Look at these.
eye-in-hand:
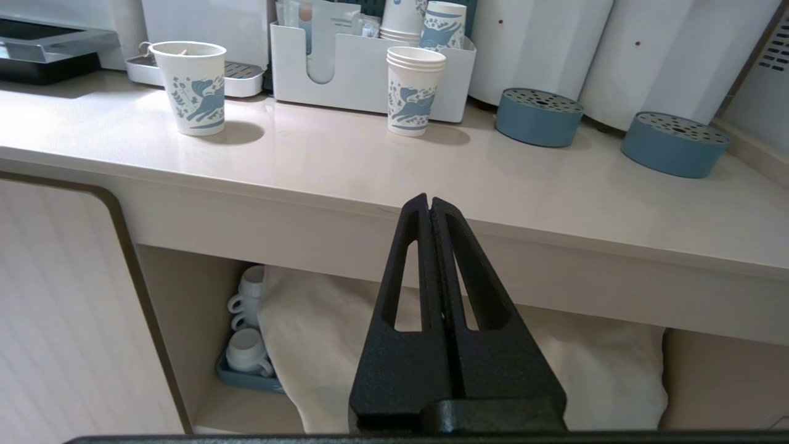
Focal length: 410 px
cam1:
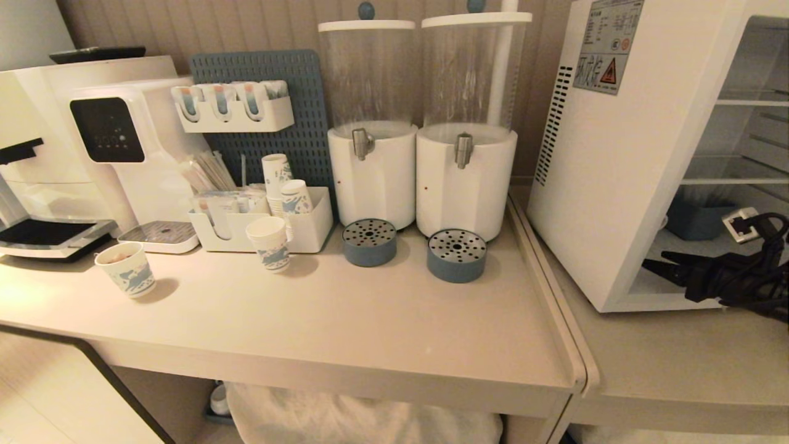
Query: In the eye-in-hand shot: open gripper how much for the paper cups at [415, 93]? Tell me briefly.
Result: The paper cups at [415, 93]: about 6 cm.
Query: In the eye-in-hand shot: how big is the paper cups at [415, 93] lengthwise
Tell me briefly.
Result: 11 cm or so.
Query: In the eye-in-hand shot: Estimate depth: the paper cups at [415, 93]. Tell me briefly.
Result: 50 cm.
